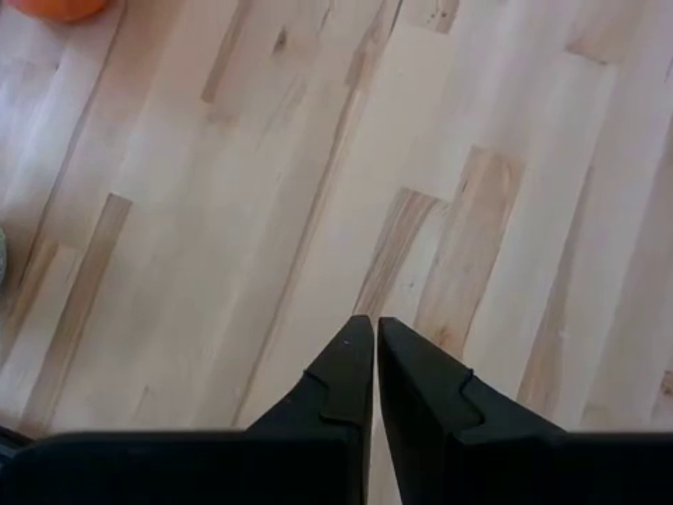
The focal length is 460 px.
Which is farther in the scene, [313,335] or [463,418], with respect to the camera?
[313,335]

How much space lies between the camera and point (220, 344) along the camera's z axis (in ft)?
1.142

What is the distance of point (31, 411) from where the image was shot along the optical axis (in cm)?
35.5

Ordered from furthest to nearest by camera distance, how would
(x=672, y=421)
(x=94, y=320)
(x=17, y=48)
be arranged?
1. (x=17, y=48)
2. (x=94, y=320)
3. (x=672, y=421)

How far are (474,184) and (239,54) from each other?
21.8cm

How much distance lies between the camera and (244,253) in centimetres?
35.5

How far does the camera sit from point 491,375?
328mm

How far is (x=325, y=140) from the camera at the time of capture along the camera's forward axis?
0.359 metres

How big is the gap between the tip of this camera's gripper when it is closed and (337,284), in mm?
236

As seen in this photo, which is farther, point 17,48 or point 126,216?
point 17,48

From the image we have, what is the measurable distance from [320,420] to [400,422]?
2.7cm

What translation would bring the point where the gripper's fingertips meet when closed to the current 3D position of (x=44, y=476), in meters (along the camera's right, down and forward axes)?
(-0.033, -0.002, -0.074)

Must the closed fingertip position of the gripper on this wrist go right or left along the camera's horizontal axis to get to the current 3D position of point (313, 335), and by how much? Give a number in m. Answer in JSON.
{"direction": "left", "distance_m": 0.027}

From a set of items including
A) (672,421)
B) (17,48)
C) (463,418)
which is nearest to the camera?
(463,418)

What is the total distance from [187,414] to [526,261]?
28.0cm

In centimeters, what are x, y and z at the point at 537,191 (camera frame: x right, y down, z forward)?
(15.1, -4.6, 34.0)

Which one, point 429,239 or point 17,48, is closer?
point 429,239

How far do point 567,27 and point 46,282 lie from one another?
0.462m

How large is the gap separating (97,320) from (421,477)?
0.353 meters

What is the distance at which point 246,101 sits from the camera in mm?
369

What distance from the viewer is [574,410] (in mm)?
320

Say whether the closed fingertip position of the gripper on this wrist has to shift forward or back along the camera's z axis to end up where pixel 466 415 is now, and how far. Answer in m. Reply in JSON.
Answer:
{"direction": "back", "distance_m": 0.048}

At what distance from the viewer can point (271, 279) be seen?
0.350 meters

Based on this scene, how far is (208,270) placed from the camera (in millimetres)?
356

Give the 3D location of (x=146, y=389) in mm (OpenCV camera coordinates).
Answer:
(-148, 106, 349)

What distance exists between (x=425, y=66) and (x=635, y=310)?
24.0cm

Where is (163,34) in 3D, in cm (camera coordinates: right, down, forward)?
(-14.7, -18.5, 38.3)
